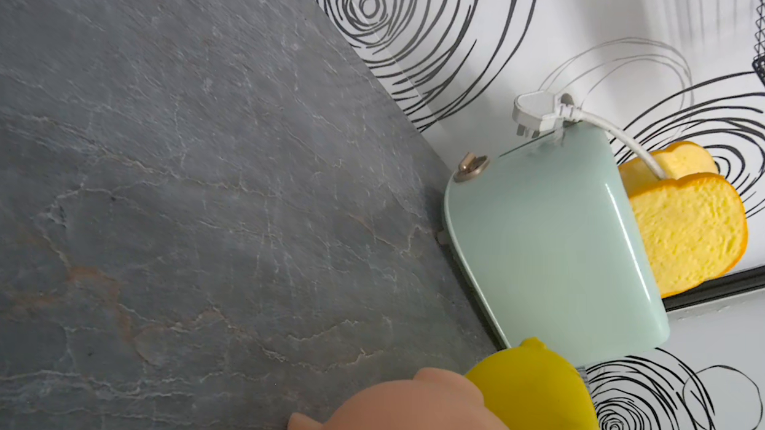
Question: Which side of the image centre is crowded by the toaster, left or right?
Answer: right

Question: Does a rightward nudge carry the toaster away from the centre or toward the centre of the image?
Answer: away from the centre

